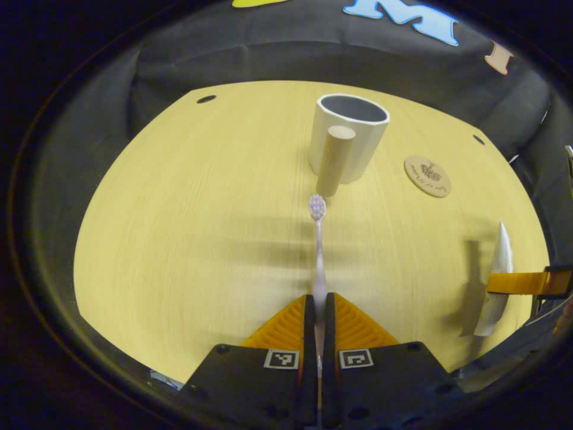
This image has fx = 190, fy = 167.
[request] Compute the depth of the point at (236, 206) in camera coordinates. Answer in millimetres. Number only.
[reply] 220
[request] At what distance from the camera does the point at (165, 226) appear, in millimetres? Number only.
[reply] 209
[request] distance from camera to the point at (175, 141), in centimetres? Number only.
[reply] 30.2
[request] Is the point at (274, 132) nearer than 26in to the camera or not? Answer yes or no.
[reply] yes
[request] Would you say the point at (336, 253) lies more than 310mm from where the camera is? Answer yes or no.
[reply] no
